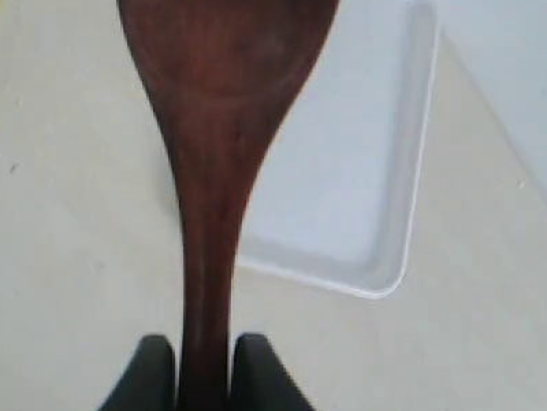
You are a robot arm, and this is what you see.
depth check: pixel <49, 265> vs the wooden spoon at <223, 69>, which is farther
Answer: pixel <49, 265>
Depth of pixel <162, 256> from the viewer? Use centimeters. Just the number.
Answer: 40.9
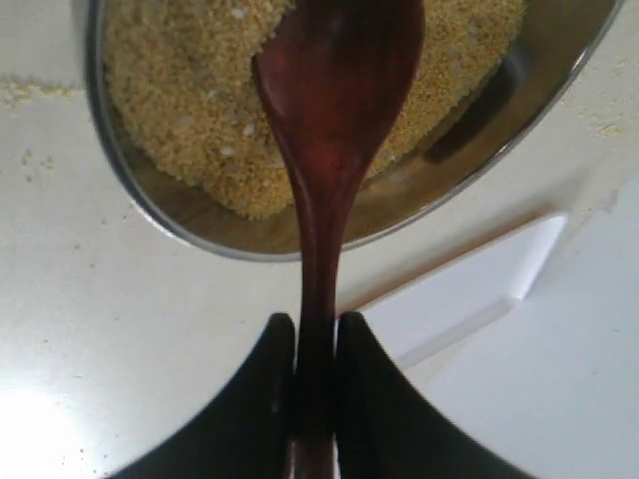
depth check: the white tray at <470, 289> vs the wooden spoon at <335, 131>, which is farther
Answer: white tray
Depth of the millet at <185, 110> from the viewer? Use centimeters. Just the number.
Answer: 11.8
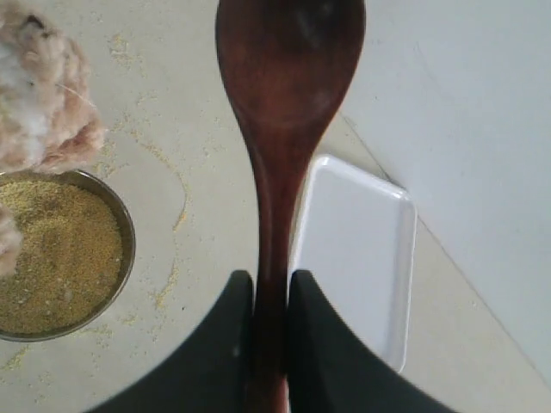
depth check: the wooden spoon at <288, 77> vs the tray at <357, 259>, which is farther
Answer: tray
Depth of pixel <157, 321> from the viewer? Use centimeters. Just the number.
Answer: 42.5
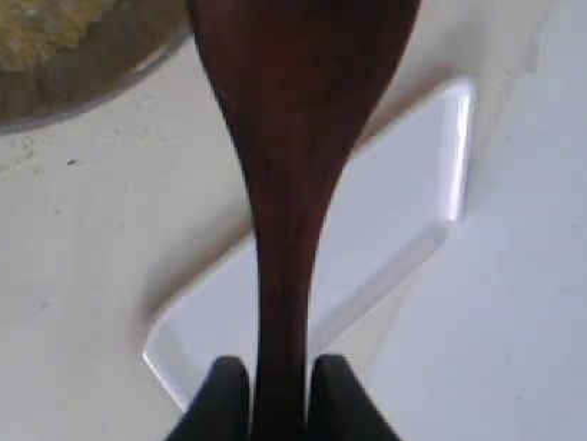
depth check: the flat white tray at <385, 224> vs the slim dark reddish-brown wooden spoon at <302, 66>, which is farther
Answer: flat white tray
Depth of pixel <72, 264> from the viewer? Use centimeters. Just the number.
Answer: 30.7
